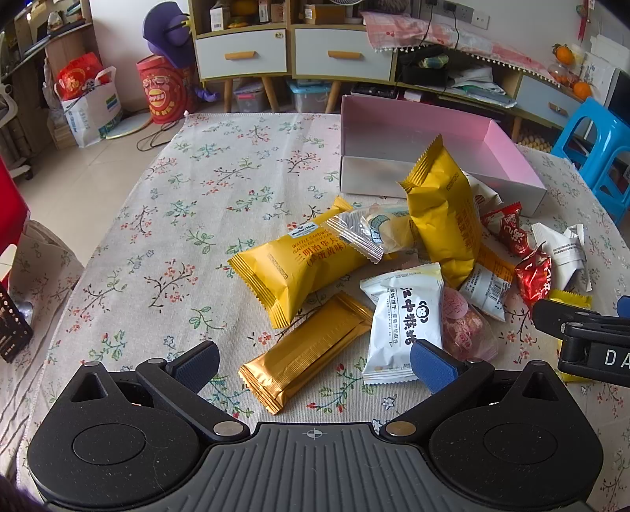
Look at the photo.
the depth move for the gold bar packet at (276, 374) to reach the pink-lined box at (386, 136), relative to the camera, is farther
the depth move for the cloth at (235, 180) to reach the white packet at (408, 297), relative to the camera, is closer
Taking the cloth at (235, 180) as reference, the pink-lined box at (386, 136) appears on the right side in the photo.
